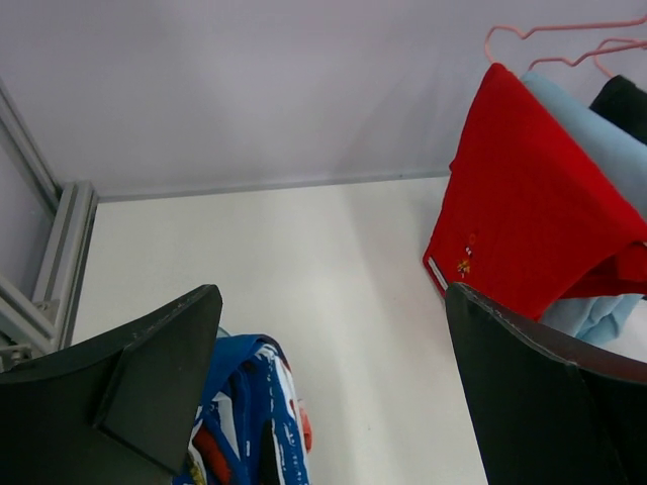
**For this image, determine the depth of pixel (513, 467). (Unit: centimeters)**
About 9.3 centimeters.

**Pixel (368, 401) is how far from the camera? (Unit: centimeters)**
About 49.2 centimeters.

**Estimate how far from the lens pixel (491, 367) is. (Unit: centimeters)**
About 10.5 centimeters.

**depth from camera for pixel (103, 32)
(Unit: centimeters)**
About 49.7 centimeters.

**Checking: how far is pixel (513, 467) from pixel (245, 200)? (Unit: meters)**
About 0.648 meters.

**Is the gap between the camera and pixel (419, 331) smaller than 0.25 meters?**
Nope.

